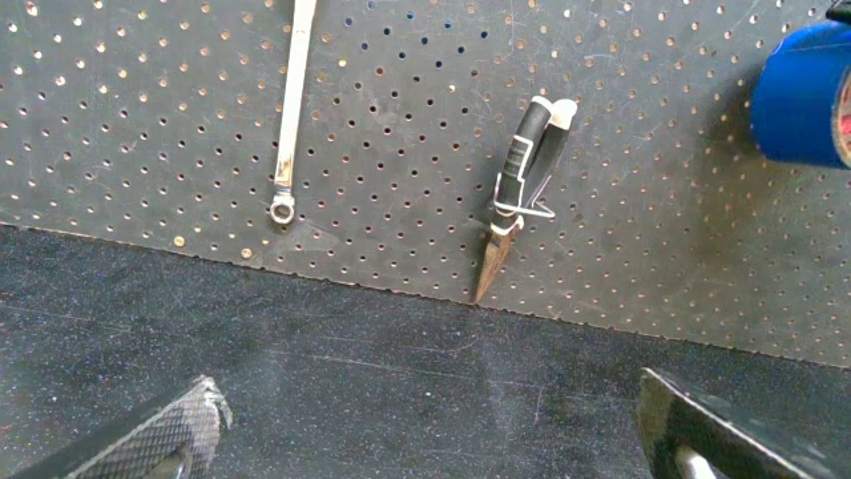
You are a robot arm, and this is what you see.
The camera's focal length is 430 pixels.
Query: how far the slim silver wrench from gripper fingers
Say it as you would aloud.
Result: Twenty-seven centimetres
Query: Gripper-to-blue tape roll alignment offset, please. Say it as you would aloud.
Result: Right: twenty-three centimetres and up: three centimetres
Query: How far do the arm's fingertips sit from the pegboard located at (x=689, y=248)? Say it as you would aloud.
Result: Thirty-six centimetres
